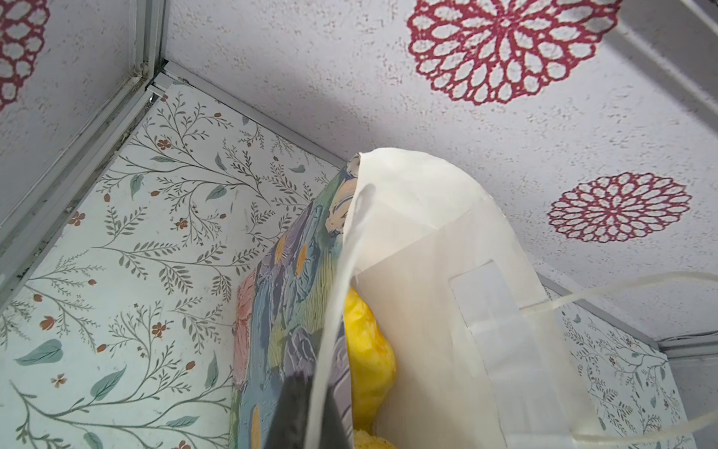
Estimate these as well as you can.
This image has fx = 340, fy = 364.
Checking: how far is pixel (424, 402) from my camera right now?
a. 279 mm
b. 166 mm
a

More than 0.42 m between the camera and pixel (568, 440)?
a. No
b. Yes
a

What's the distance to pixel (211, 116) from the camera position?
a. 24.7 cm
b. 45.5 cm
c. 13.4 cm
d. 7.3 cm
b

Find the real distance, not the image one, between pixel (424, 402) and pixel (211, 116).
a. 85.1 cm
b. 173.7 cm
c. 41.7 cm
c

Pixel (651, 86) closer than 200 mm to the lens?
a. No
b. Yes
a

